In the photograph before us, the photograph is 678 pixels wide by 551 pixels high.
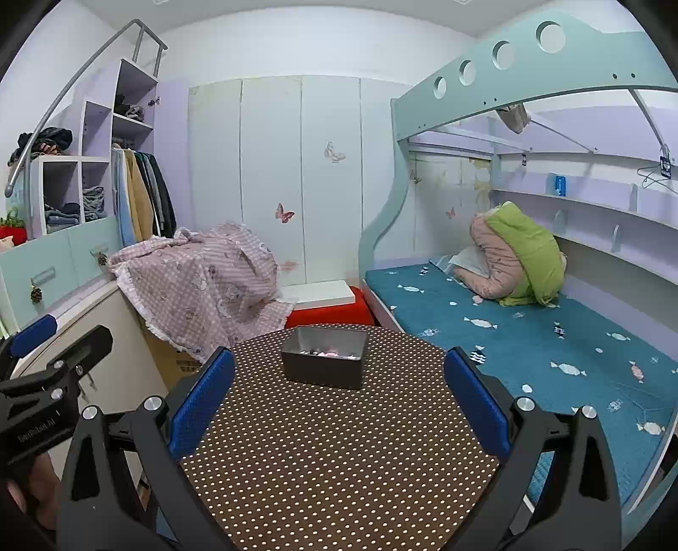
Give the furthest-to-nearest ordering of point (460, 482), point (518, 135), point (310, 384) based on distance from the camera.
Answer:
point (518, 135)
point (310, 384)
point (460, 482)

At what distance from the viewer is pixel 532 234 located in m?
1.16

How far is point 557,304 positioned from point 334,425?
1.52m

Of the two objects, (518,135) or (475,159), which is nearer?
(518,135)

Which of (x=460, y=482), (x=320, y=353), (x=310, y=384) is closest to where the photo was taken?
(x=460, y=482)

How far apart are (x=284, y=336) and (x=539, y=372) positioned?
2.947 ft

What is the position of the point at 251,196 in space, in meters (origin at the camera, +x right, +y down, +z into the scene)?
(-0.558, -0.510, 1.562)

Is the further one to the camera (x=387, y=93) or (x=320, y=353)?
(x=387, y=93)

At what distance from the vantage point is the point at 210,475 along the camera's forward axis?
0.24 m

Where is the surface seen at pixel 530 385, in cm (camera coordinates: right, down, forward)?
(65.7, 37.4, 66.0)

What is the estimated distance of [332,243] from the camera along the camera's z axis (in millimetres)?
1759

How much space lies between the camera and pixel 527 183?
1440 millimetres

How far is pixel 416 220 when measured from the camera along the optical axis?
1798 mm

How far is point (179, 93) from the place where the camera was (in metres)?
1.15

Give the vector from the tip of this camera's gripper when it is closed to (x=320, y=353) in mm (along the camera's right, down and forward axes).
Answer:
(-37, 123, 396)

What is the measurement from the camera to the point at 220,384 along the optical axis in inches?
3.88

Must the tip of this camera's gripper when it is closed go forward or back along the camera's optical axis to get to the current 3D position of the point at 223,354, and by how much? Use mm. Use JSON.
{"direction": "back", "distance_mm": 23}

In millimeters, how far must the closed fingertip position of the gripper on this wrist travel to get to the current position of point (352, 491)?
249

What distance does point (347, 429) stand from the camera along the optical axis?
0.34 m

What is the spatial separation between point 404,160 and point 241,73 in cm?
128.4

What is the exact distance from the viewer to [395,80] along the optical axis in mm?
1462

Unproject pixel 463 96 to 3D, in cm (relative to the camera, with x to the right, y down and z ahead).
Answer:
(52.0, -74.8, 80.4)

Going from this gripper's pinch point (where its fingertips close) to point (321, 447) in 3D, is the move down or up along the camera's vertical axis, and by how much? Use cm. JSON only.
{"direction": "down", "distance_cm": 20.3}

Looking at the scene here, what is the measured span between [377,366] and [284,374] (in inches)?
7.10

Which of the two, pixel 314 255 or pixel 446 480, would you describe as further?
pixel 314 255

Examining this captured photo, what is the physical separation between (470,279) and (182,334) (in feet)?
5.10

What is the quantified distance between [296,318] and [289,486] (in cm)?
125.2
